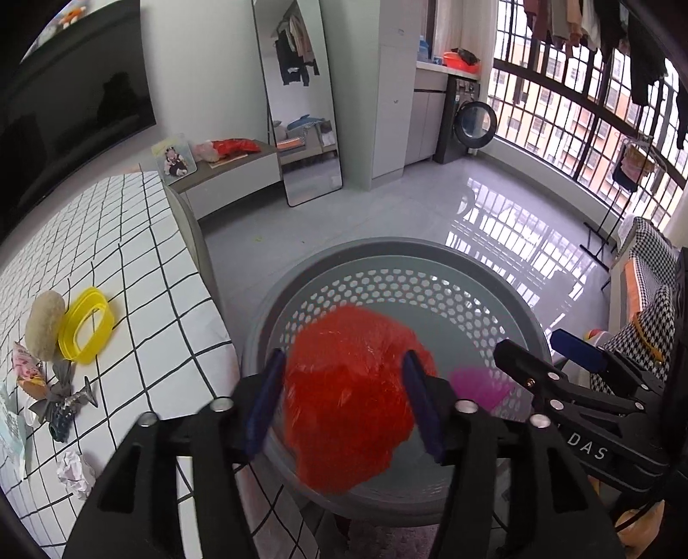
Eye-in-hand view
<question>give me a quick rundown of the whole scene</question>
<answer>It's a home interior with a shiny tiled floor, a tall mirror, a wall-mounted screen and clothes hanging by a barred window. A black gripper is over a grey perforated basket with a red plastic bag in it. To the left is a table with a white grid-patterned cover and a few small items on it.</answer>
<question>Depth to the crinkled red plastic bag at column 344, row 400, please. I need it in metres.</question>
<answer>roughly 0.110 m</answer>
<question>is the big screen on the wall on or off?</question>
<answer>Off, it looks dark</answer>
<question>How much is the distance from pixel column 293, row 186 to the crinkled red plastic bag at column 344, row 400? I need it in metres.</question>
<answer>roughly 1.542 m</answer>
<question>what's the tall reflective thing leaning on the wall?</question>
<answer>A full-length mirror</answer>
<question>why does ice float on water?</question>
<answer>Ice is less dense than liquid water because water expands as it freezes.</answer>
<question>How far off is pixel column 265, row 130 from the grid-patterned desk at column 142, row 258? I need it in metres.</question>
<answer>roughly 1.463 m</answer>
